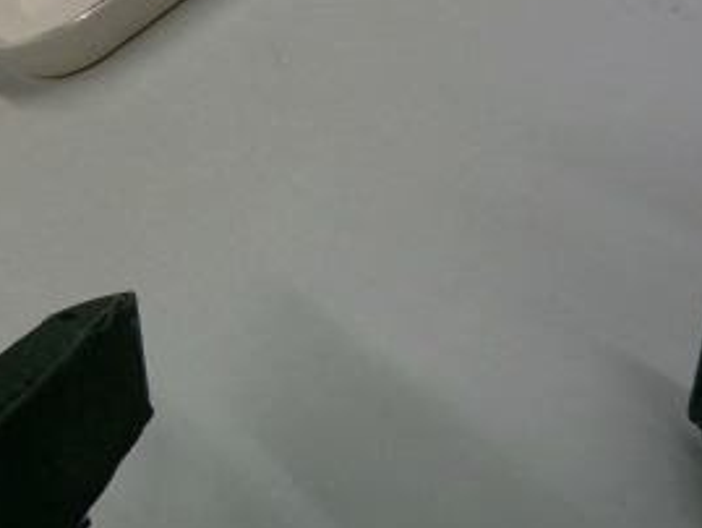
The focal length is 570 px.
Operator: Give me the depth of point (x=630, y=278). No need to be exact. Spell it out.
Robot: Eleven centimetres
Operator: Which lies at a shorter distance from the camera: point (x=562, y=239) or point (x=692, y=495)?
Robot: Point (x=692, y=495)
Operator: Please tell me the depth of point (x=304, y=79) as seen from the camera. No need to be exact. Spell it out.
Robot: Seventeen centimetres
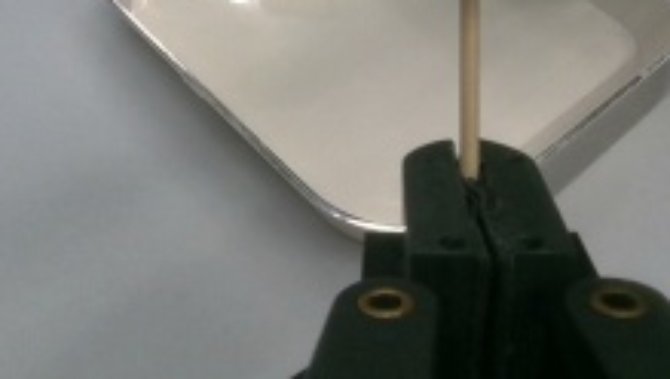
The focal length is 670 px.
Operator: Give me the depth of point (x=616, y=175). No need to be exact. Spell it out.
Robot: Nineteen centimetres
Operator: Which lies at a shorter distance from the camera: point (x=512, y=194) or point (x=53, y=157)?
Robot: Point (x=512, y=194)
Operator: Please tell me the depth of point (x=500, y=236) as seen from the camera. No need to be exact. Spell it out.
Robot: Eight centimetres
